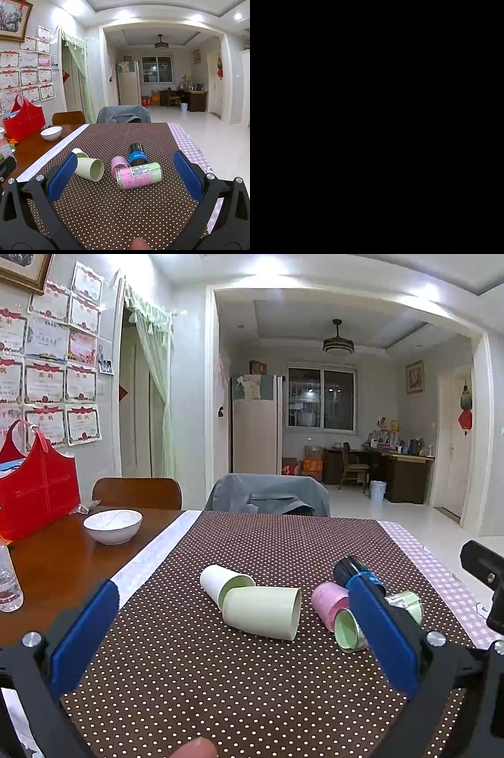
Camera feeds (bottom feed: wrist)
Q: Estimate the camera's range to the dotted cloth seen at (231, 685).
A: Seen from the camera, the dotted cloth seen at (231, 685) lies at a depth of 0.290 m.
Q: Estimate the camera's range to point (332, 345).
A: Seen from the camera, point (332, 345) lies at a depth of 3.309 m.
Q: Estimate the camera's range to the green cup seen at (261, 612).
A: Seen from the camera, the green cup seen at (261, 612) lies at a depth of 0.357 m.
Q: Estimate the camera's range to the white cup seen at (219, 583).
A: Seen from the camera, the white cup seen at (219, 583) lies at a depth of 0.425 m.
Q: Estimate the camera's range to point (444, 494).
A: Seen from the camera, point (444, 494) lies at a depth of 3.469 m.
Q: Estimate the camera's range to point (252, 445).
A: Seen from the camera, point (252, 445) lies at a depth of 3.987 m.
